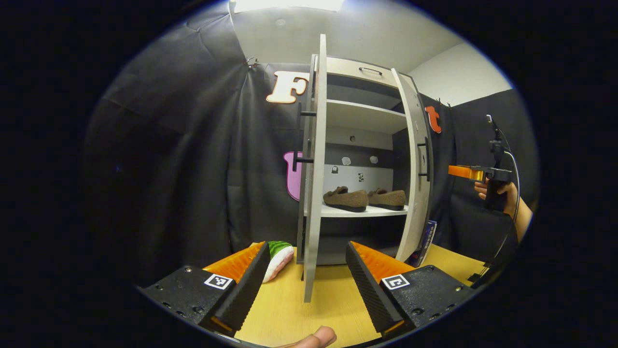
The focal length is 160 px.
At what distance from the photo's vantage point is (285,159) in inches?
32.07

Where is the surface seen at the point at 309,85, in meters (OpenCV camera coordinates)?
(0.005, -0.378, 0.479)

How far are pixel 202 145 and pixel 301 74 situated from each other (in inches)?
30.55

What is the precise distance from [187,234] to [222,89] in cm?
77.9

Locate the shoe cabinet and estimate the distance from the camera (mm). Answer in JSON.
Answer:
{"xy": [359, 116], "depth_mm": 608}

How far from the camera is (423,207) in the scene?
40.1 centimetres

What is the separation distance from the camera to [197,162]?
0.514m

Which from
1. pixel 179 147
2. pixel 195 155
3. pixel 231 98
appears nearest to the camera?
pixel 179 147

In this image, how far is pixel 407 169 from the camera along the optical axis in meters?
0.633

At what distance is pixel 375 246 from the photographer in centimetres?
54.8

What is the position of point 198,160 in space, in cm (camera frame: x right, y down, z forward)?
(-45.8, -7.5, 52.1)

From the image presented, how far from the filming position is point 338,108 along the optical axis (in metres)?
0.565

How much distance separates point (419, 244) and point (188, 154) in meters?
0.982

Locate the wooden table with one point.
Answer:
(289, 313)

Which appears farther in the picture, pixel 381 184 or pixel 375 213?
pixel 381 184

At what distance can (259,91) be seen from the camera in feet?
2.609

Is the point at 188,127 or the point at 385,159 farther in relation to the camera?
the point at 385,159

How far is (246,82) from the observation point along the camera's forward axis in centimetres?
78.2

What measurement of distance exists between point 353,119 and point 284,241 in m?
0.825
